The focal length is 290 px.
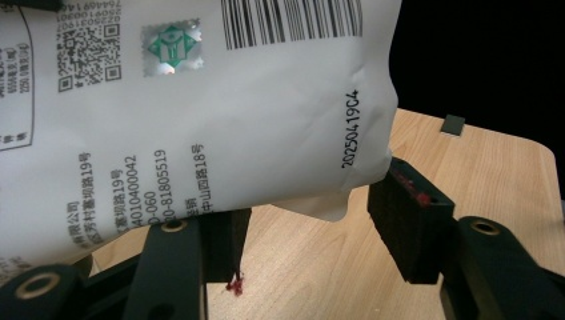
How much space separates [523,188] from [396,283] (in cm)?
16.3

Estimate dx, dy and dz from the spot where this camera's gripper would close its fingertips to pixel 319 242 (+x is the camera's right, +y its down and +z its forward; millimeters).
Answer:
(16, 50, 90)

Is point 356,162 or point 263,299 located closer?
point 356,162

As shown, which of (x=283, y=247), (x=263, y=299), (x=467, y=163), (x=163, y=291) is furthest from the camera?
(x=467, y=163)

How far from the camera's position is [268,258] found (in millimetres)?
194

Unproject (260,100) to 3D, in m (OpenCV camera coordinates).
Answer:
(-0.004, -0.012, 0.057)

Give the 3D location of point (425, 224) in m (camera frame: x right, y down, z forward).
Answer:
(0.034, 0.015, 0.068)

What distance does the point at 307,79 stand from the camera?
0.058m

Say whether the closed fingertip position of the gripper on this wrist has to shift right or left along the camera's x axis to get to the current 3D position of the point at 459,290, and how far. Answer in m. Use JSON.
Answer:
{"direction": "right", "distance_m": 0.030}

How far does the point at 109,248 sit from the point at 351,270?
0.544 feet

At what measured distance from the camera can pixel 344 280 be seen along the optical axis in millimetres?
180

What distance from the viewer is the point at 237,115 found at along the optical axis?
56 mm

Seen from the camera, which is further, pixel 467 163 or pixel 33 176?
pixel 467 163

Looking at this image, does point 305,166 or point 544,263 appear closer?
point 305,166

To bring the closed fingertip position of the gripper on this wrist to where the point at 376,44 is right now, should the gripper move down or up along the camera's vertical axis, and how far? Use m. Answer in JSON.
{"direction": "up", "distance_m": 0.032}

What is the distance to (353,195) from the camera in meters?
0.242

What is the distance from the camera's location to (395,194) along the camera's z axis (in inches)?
3.11

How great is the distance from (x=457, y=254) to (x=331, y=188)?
3.1cm

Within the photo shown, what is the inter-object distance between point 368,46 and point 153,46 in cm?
4.4

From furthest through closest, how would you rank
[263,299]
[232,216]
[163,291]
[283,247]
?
[283,247], [263,299], [232,216], [163,291]

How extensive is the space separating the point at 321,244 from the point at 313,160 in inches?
6.03

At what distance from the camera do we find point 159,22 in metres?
0.058

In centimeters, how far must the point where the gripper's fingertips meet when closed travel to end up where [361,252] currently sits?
10.9

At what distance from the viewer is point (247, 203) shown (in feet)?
0.198

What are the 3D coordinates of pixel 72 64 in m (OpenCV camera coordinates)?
(-0.042, -0.019, 0.057)

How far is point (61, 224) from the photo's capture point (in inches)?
2.12

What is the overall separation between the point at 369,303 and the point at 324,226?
0.204 ft
